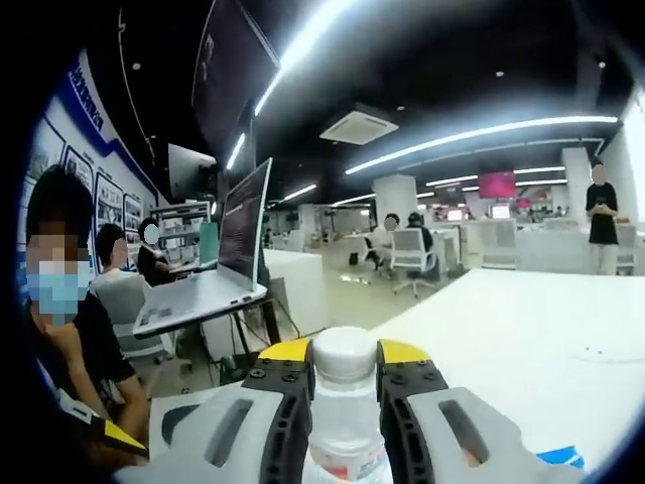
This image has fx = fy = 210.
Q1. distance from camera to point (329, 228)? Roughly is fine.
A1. about 5.5m

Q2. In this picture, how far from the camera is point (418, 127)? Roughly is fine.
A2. about 3.2m

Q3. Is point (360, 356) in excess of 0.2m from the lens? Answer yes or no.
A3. no

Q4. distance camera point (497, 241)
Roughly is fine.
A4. about 1.8m

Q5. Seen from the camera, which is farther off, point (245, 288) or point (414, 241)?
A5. point (414, 241)

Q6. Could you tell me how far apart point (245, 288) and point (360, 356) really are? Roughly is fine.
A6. about 0.3m

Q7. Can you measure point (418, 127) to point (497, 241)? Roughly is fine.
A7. about 2.5m

